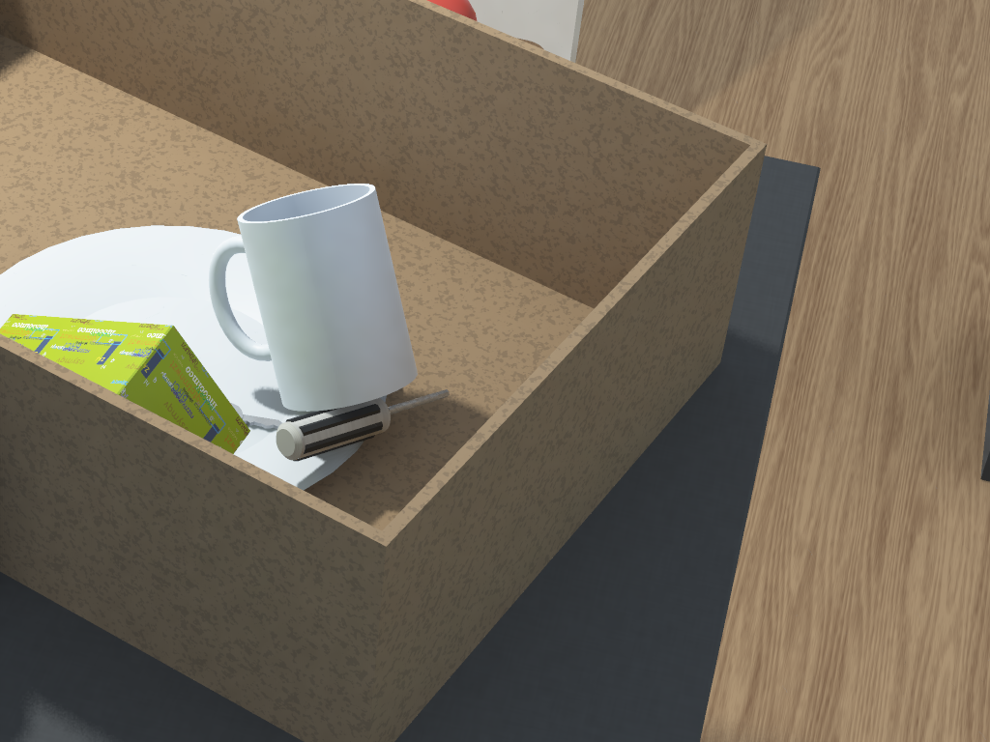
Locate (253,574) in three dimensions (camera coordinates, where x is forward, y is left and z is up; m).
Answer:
(1.156, 0.119, -0.100)

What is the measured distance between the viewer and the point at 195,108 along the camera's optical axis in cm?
158.7

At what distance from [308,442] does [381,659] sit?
19.5 cm

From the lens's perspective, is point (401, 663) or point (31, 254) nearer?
point (401, 663)

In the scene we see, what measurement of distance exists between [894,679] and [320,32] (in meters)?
1.27

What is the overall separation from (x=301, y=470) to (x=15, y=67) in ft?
1.49

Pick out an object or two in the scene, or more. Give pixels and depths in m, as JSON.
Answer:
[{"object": "screwdriver", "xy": [340, 426], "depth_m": 1.325}]

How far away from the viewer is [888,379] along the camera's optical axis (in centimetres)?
286.8

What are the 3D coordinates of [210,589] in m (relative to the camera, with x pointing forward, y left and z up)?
(1.183, 0.144, -0.111)

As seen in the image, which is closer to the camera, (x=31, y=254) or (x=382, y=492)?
(x=382, y=492)

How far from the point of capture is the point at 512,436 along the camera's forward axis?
1179 millimetres

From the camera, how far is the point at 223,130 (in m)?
1.58

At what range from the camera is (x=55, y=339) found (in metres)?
1.24

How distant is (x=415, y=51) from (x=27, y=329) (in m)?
0.33

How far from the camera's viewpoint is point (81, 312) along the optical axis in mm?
1434

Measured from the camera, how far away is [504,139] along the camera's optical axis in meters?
1.45

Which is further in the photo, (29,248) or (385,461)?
(29,248)

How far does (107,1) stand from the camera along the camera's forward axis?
157.6 cm
